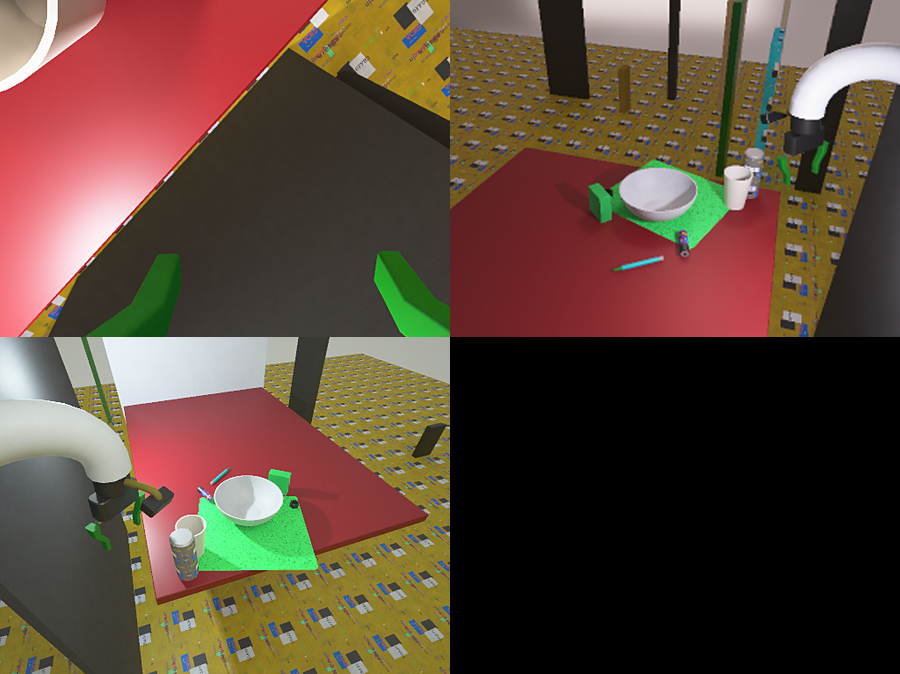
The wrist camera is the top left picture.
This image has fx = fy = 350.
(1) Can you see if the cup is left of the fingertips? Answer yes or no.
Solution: Yes.
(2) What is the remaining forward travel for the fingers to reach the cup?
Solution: Around 9.0cm.
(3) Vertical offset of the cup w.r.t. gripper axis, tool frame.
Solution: Up by 9.9cm.
